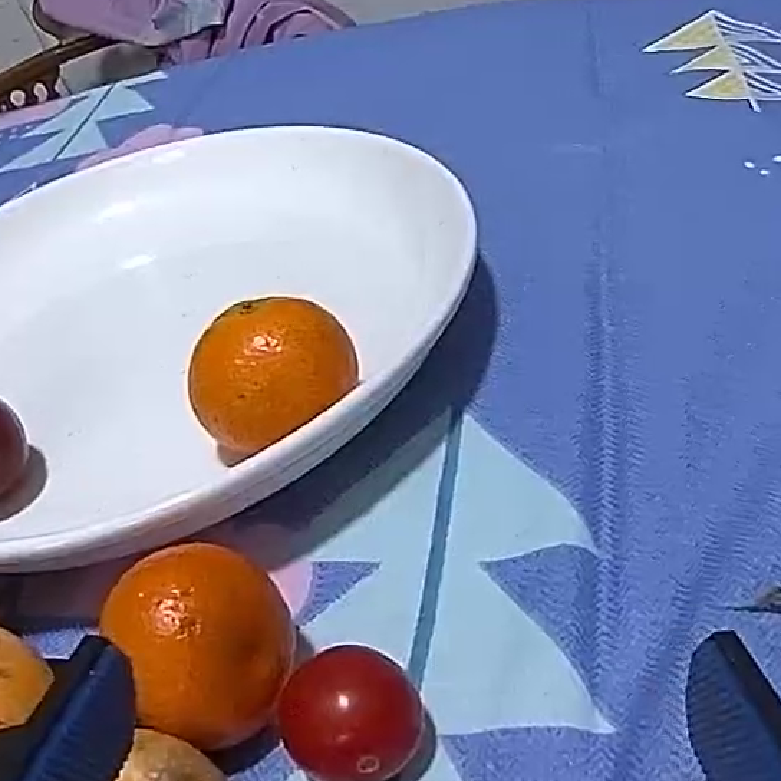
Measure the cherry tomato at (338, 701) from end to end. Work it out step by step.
Physical span ≈ 3.0 cm
Endpoints: (310, 659), (390, 779)
Span in the image = √((390 - 310)² + (779 - 659)²) = 144 px
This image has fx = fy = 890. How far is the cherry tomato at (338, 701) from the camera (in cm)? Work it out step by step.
Depth = focal length × physical span / span in the image = 890 × 3.0 / 144 = 18.5 cm
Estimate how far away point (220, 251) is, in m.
0.363
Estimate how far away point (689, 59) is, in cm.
46.3
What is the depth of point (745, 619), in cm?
19.4
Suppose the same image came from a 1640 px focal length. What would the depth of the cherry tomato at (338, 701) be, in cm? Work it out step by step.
Depth = focal length × physical span / span in the image = 1640 × 3.0 / 144 = 34.2 cm
